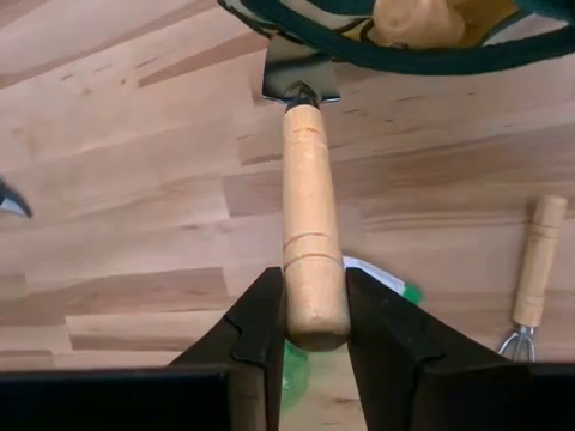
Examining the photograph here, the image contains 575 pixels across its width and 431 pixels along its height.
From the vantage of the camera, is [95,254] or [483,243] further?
[95,254]

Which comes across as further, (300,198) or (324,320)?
(300,198)

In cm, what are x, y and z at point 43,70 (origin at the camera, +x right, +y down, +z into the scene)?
(-25.5, -15.2, 39.8)

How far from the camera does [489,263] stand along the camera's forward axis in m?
0.289

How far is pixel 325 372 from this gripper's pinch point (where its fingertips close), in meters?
0.274

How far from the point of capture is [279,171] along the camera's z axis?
331 mm

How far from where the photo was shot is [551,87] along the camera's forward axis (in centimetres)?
25.5

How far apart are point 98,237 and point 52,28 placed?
0.715 feet

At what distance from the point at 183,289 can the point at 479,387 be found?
1.220ft

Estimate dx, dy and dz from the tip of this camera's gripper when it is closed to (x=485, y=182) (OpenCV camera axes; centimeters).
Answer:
(13.3, -4.2, 17.0)

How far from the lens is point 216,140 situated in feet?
1.135

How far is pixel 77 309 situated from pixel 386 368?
1.536 feet

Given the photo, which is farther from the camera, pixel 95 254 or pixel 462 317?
pixel 95 254

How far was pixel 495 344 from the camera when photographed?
29.7 centimetres

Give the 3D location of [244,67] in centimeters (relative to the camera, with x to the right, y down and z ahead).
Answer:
(-3.6, -12.4, 32.4)

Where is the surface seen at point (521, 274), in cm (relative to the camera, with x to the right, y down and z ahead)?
(16.8, 4.3, 28.0)

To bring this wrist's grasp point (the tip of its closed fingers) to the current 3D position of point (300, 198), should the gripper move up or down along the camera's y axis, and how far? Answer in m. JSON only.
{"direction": "up", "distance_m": 0.024}

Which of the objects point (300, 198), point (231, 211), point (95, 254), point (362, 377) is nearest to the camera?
point (362, 377)

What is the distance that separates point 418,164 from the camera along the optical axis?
292 millimetres

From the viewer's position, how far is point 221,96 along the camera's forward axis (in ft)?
1.104

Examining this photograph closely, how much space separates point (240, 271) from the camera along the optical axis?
0.363 m

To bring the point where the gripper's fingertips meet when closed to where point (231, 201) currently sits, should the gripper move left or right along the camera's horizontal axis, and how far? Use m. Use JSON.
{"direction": "left", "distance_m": 0.060}

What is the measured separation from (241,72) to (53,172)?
250 millimetres

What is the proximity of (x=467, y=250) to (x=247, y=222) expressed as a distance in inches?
7.18

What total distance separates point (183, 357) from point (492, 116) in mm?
278

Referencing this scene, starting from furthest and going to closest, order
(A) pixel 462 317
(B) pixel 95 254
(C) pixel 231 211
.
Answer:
(B) pixel 95 254 > (C) pixel 231 211 > (A) pixel 462 317

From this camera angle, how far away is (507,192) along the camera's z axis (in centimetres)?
27.6
